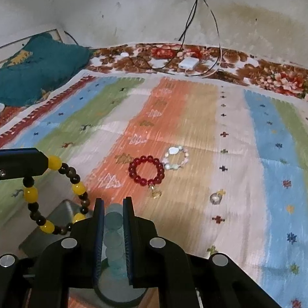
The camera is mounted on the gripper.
The grey box near (65, 215) appears at a camera distance of 218 millimeters.
The spot at (150, 135) appears at a camera distance of 452 millimeters.
The spot at (86, 48) appears at a camera distance of 974 millimeters.
The spot at (270, 243) appears at a camera distance of 239 millimeters.
